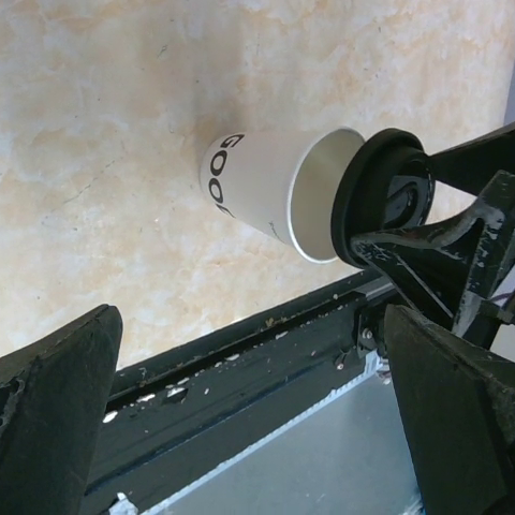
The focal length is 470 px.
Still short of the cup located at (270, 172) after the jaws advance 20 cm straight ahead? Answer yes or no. No
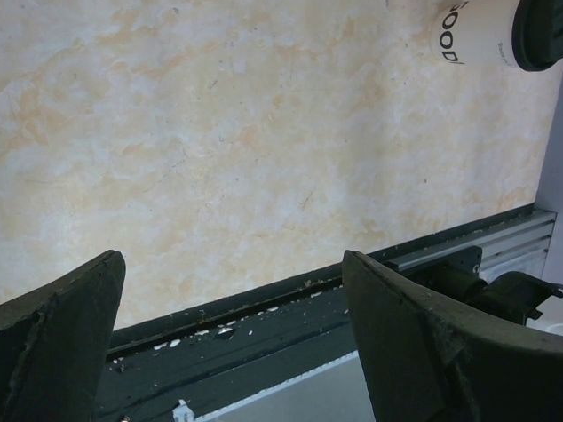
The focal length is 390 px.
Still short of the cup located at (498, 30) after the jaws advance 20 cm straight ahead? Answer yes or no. Yes
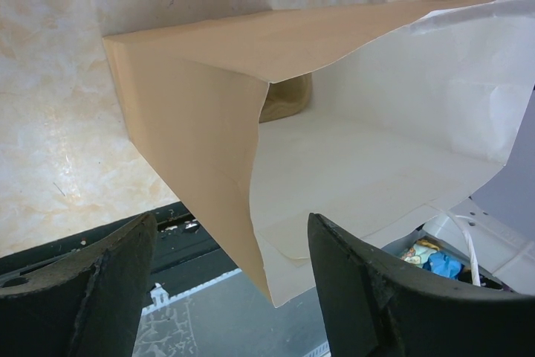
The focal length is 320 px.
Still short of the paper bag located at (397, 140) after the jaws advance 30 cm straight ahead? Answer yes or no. No
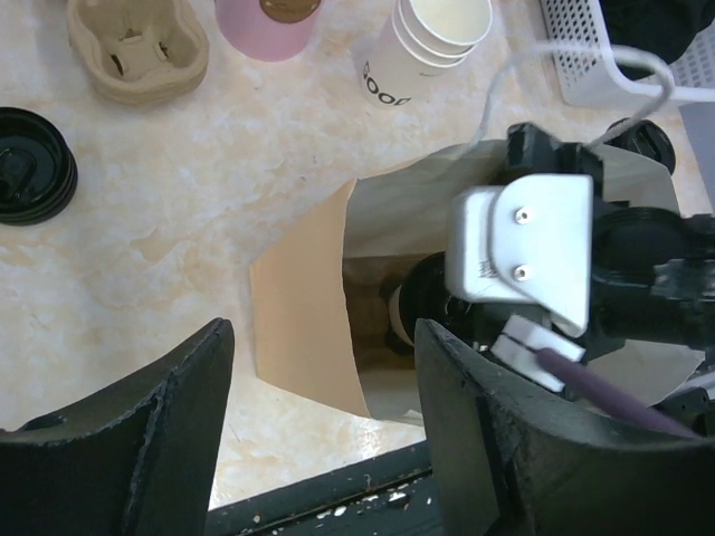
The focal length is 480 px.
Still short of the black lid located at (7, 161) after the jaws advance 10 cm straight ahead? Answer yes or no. Yes
